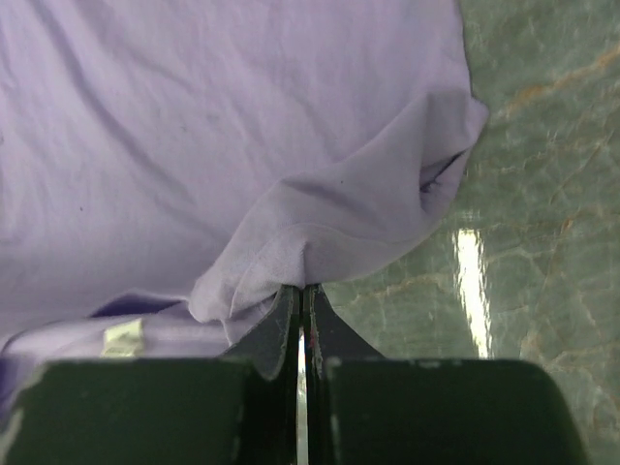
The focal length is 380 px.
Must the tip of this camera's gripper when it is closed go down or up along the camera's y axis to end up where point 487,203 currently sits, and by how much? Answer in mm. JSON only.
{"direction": "up", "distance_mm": 41}

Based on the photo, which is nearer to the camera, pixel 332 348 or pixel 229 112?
pixel 332 348

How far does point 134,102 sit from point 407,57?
0.238 meters

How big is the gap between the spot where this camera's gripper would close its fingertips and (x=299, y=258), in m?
0.015

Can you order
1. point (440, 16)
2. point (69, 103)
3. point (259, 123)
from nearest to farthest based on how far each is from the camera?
point (440, 16), point (259, 123), point (69, 103)

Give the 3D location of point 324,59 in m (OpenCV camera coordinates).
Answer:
(0.012, -0.131, 0.284)

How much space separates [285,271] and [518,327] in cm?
19.8

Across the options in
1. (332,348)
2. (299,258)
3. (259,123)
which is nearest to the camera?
(332,348)

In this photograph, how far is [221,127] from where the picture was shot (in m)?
0.314

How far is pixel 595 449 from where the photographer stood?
0.246m

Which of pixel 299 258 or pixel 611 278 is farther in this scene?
pixel 611 278

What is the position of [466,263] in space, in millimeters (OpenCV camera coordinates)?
(110, 21, 263)

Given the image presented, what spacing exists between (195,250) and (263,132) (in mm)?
116

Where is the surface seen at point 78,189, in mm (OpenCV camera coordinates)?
(-222, -42, 364)

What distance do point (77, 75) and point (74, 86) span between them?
0.037 ft

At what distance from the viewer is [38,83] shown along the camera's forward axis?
373mm

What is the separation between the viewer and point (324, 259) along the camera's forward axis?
148 mm

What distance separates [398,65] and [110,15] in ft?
0.873

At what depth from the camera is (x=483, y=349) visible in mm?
263

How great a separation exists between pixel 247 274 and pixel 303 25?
0.225 metres

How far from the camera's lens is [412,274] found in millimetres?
274

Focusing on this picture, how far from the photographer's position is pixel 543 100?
0.242 meters

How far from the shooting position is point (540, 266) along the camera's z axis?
0.249 metres

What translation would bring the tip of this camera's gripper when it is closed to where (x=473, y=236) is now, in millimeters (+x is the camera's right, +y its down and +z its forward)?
(116, -18, 111)

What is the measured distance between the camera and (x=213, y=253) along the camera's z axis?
32.1 centimetres

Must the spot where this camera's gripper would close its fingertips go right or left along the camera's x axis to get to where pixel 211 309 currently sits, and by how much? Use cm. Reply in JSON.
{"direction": "left", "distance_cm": 3.8}

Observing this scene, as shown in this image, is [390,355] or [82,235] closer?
[390,355]
